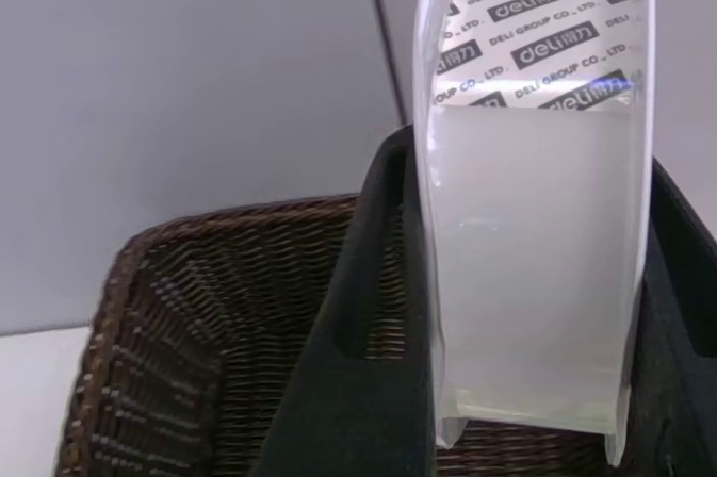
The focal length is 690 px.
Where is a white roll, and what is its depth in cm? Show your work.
Pixel: (533, 53)
Edges: (420, 185), (648, 191)
Apparent size = sqrt((648 - 420)^2 + (191 - 185)^2) = 228 px
True size ≈ 4.3 cm
Depth = focal length * true size / apparent size = 690 * 4.3 / 228 = 13.0 cm
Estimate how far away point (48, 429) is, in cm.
44.8
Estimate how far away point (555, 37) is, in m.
0.14
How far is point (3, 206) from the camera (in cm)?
40.4
